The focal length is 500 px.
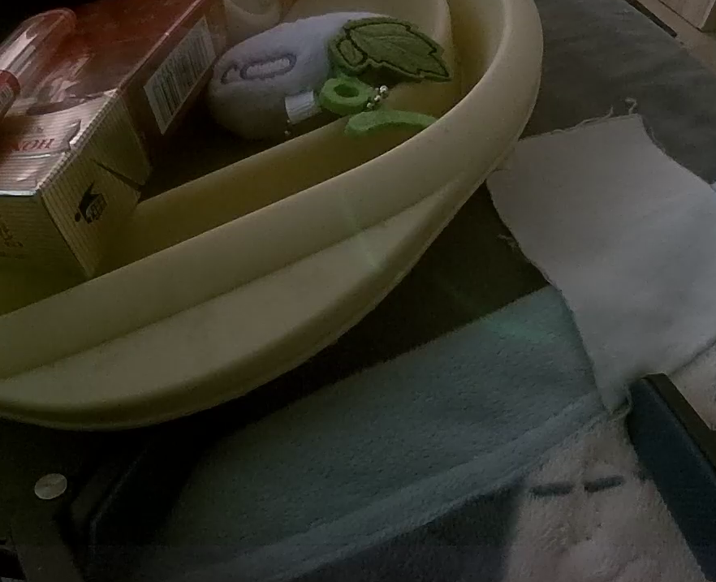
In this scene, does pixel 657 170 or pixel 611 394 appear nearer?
pixel 611 394

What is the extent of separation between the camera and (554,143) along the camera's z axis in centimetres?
15.0

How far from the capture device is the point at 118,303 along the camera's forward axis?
0.267 ft

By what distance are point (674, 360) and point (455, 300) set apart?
0.190ft

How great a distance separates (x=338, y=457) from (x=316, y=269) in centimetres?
4.1

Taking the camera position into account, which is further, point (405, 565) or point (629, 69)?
point (629, 69)

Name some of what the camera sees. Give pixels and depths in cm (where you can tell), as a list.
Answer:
- green leaf (385, 49)
- cream oval basin (220, 316): 8.4 cm
- white cloth (634, 251): 12.5 cm

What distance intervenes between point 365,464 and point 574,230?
85mm

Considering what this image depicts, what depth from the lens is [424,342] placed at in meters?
0.117

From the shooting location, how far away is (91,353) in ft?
0.266

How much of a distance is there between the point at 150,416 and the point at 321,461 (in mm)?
37

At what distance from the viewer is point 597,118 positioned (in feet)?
0.518

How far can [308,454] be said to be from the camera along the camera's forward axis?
103 millimetres

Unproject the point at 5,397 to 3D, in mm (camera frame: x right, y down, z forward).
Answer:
(-67, 22, 77)

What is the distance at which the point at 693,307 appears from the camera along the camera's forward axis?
0.114 metres

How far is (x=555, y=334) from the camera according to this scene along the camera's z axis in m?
0.115

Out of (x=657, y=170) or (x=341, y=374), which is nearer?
(x=341, y=374)

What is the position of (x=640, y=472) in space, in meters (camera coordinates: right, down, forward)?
(0.062, 0.043, 0.096)
